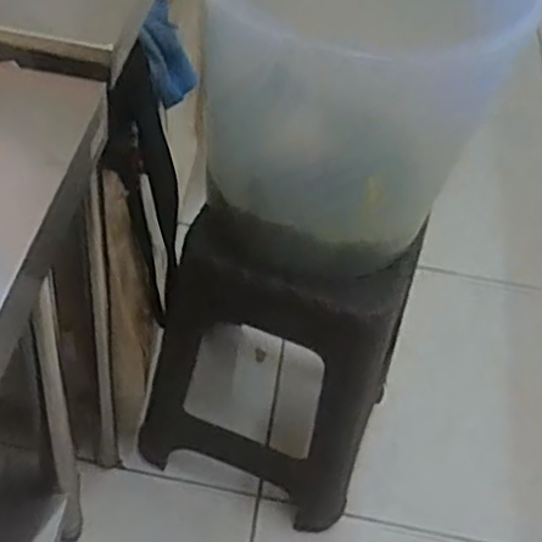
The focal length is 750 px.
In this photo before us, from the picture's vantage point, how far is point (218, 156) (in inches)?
34.26

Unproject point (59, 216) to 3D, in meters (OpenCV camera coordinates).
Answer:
(-0.154, -0.040, 0.541)

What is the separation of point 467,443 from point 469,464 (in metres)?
0.039

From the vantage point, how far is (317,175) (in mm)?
854

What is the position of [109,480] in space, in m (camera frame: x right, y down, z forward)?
(-0.260, 0.336, 1.177)

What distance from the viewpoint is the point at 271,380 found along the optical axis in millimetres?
1454

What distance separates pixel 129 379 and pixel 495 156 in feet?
3.677

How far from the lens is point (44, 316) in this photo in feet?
2.437

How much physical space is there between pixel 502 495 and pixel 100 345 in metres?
0.820

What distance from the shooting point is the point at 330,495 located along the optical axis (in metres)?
1.159

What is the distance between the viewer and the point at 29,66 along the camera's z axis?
625 millimetres

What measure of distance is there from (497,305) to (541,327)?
0.351ft

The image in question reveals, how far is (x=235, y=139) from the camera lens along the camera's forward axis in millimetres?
831

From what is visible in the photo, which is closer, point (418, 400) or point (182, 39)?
point (182, 39)

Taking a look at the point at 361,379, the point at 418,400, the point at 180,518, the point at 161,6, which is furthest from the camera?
the point at 418,400

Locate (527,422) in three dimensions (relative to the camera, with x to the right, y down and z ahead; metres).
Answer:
(0.491, 0.291, 1.481)

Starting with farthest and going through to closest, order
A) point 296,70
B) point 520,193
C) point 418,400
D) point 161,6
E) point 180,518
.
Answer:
point 520,193 > point 418,400 > point 180,518 > point 161,6 > point 296,70

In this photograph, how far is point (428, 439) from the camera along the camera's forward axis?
1.390 m

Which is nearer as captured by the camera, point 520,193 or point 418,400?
point 418,400

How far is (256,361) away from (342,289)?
58.1 cm

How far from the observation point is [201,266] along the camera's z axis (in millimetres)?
968

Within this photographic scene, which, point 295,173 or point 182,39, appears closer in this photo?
point 295,173

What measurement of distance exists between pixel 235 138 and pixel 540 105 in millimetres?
1356
